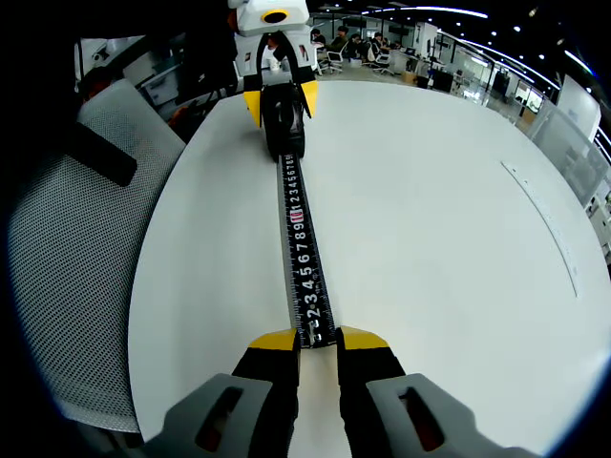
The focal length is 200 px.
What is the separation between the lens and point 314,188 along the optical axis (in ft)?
0.667

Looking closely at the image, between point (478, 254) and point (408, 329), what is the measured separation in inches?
4.37

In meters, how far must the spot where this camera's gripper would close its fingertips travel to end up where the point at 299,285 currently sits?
0.031

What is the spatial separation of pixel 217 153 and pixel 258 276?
0.215m

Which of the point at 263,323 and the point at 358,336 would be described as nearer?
the point at 358,336

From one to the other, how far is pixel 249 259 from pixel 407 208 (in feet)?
0.507

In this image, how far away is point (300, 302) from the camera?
125 mm

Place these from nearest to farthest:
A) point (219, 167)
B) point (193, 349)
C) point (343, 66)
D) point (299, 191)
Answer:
1. point (193, 349)
2. point (299, 191)
3. point (219, 167)
4. point (343, 66)

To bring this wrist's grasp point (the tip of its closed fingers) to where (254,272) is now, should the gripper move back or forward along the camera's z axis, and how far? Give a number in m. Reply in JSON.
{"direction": "forward", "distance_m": 0.029}

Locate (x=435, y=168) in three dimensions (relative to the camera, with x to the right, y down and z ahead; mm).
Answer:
(163, -87, 223)

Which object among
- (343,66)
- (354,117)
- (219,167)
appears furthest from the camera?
(343,66)

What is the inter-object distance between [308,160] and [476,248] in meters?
0.213

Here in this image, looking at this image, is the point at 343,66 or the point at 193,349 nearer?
the point at 193,349

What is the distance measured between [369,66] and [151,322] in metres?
5.259

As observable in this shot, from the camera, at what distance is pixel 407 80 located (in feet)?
9.509

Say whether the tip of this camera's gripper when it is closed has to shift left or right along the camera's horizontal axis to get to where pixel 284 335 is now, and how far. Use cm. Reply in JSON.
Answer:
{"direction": "left", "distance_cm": 1.9}

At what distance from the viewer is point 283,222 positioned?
171 mm

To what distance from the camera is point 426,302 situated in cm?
13.2

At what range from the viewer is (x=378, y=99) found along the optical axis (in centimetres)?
37.6

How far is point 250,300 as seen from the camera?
0.141 meters

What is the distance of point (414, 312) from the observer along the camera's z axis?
0.422ft

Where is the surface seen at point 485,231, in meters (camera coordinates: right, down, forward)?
(0.192, -0.003, 0.165)

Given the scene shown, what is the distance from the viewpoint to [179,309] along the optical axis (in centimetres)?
13.5

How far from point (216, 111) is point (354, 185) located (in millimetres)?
427

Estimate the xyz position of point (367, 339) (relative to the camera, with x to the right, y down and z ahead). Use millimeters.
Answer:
(27, 53, 90)

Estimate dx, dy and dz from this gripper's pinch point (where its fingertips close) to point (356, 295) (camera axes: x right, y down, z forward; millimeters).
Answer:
(28, -17, 15)

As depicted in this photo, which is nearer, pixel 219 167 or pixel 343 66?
pixel 219 167
